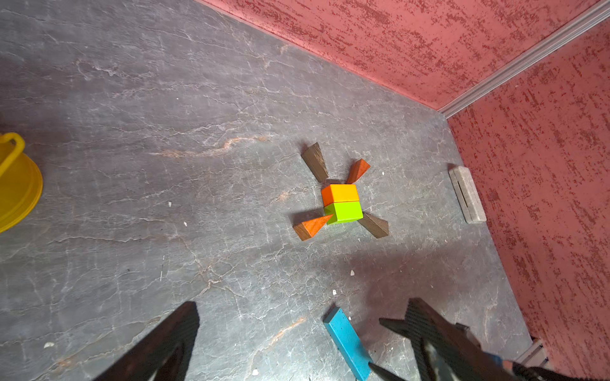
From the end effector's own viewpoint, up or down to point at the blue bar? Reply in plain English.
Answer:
Shift down.
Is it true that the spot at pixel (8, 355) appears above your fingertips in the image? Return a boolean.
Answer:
False.
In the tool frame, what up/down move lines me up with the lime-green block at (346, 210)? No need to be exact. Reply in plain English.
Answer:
Move the gripper 11cm down.
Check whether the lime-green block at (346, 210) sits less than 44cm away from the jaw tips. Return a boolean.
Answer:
True
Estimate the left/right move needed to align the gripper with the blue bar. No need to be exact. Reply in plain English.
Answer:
Looks like 6cm to the right.
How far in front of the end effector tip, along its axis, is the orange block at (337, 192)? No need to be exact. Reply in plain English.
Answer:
26cm forward.
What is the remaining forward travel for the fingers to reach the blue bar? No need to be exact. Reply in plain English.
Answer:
12cm from the fingertips.
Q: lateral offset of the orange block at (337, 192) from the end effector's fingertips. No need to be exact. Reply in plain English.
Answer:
6cm to the right, approximately.
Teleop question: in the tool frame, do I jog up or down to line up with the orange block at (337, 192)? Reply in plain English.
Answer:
It's down in the gripper's frame.
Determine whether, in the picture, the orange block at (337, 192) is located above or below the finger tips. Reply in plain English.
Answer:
The orange block at (337, 192) appears above the finger tips in the picture.
